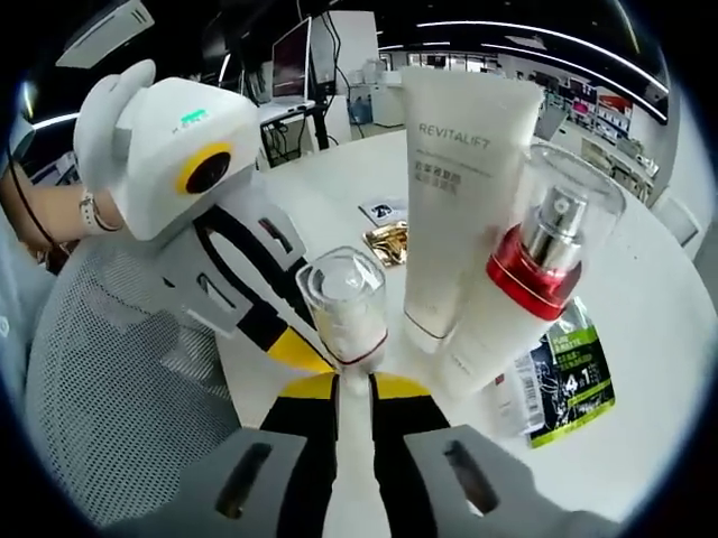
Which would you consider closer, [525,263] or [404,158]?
[525,263]

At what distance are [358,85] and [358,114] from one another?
0.536 metres

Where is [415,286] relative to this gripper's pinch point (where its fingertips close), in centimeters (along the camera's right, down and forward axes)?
(2.4, -4.5, 1.2)

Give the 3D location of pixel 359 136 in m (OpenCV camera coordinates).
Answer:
(0.046, -1.832, 2.903)

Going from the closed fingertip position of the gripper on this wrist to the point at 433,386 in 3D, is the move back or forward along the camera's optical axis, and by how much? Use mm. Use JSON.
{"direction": "forward", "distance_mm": 30}

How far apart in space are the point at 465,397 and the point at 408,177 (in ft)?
0.507

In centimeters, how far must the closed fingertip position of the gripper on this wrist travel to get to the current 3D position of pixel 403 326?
7.5

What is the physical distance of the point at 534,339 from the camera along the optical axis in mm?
74

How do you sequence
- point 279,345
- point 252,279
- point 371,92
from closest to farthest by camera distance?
point 279,345
point 252,279
point 371,92

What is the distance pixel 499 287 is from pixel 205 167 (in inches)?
4.55

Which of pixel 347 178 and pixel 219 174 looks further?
pixel 347 178

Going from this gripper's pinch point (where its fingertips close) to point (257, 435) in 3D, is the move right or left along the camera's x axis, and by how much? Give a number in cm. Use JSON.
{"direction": "left", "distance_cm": 4.0}

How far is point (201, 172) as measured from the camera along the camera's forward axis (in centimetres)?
6.8

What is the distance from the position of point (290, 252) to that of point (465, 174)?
4.06 inches

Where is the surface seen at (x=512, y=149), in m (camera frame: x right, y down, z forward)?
(0.052, -0.040, 0.059)

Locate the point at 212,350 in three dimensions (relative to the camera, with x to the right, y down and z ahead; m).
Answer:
(-0.146, 0.083, 0.198)

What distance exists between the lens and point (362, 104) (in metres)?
3.140

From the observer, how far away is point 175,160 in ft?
0.178

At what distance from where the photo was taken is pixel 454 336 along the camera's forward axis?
0.399ft

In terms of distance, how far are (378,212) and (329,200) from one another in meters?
0.089

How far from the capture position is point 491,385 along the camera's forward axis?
14.7 cm

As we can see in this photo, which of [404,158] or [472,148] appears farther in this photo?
[404,158]

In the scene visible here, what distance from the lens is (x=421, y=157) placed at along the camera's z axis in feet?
0.296

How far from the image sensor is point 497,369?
10.0 cm

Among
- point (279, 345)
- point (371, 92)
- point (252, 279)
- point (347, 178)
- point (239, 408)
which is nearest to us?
point (279, 345)

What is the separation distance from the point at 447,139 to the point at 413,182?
0.094 feet

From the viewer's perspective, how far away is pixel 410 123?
86mm
